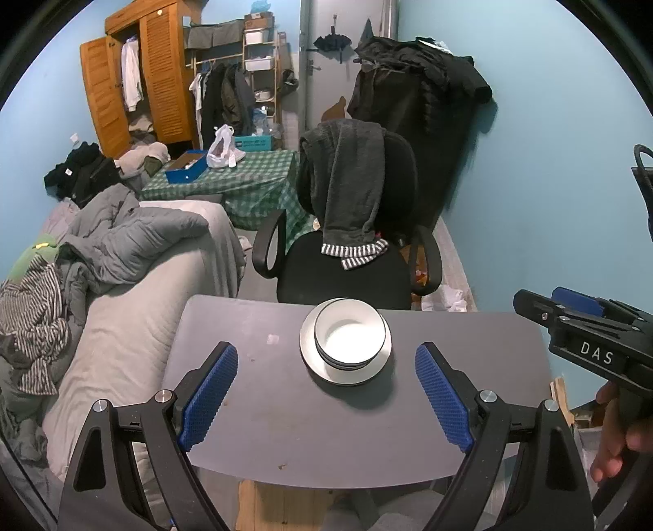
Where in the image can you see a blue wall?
[551,204]

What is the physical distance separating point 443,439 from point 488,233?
75.0cm

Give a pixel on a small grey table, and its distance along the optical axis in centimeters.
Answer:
[286, 400], 39.5 centimeters

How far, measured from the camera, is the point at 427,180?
3.394 feet

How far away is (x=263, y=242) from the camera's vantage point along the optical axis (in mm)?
711

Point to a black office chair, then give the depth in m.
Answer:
[326, 284], 0.809 m

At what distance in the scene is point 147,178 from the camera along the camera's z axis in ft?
4.373

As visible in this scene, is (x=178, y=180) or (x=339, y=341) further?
(x=178, y=180)

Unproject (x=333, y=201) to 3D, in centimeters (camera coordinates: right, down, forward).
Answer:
(3.0, -26.6, 86.5)

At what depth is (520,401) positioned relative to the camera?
15.02 inches

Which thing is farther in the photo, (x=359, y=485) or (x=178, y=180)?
(x=178, y=180)

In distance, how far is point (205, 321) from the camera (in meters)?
0.472

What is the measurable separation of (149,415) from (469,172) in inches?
46.43

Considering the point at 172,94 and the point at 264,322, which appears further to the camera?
the point at 172,94

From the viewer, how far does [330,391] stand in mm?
412

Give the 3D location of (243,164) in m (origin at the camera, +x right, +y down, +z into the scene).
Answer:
(-0.533, -0.729, 1.464)

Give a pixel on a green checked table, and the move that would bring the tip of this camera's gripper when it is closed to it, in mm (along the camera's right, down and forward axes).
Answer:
(229,180), offset (-572, -611, 1219)

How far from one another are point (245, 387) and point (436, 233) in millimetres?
1178

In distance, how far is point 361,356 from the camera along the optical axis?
0.390 meters

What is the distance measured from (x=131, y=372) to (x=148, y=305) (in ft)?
0.814

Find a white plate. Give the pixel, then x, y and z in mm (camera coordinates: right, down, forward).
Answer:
(347, 374), at (38, 165, 405)

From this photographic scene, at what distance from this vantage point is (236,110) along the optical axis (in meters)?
1.479

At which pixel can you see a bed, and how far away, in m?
[123,311], 0.695 m
